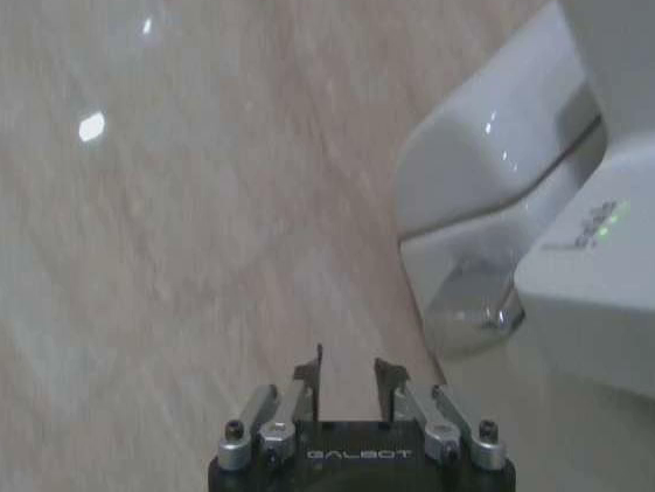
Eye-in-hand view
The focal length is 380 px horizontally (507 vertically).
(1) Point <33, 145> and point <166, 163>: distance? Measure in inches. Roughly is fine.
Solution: 4
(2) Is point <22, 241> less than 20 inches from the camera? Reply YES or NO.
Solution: YES
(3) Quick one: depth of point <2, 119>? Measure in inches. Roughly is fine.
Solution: 13
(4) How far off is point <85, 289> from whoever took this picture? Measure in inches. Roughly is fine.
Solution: 13
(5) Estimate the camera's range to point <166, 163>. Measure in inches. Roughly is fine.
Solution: 14
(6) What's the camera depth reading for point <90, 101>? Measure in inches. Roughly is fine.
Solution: 13
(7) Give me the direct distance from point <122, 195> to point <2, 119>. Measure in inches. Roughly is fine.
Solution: 4
